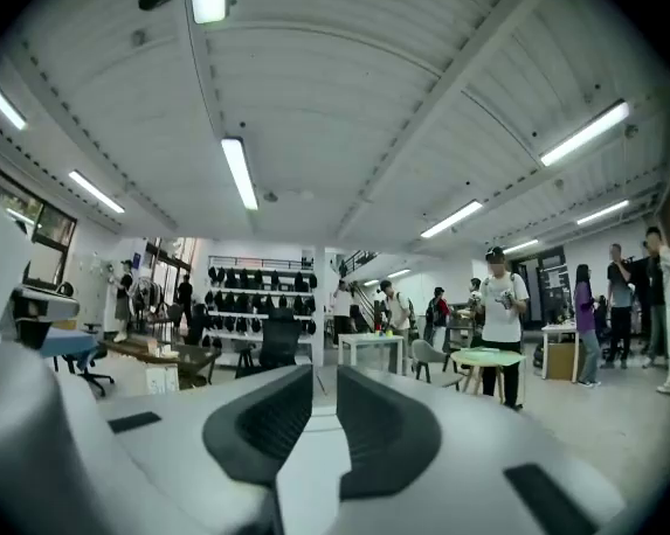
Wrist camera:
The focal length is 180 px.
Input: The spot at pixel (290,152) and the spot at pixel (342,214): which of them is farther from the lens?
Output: the spot at pixel (342,214)
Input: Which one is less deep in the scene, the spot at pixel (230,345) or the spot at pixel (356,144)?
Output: the spot at pixel (356,144)
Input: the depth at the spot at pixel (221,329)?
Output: 8.4 feet
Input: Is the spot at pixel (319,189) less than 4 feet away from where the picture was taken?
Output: nope
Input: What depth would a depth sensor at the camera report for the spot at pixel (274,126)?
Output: 4.9 feet
